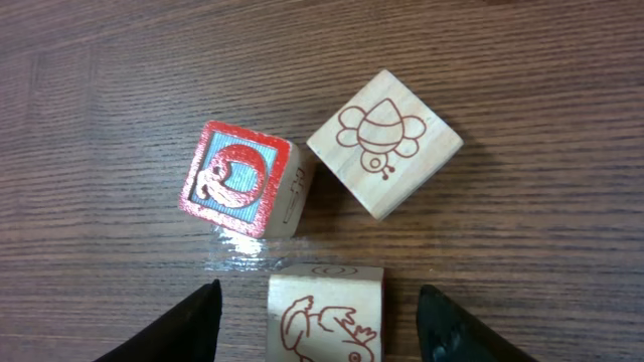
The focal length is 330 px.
> Splitting the image with a vertical line between the red-faced cube seen at (245, 191) and the pale wooden cube seen at (385, 142), is the pale wooden cube seen at (385, 142) in the left or right part?
Right.
> Suppose each object is pasted where the other one was. Is the pale wooden cube seen at (385, 142) now to the right or left of the red-faced cube seen at (245, 191)?
Left.
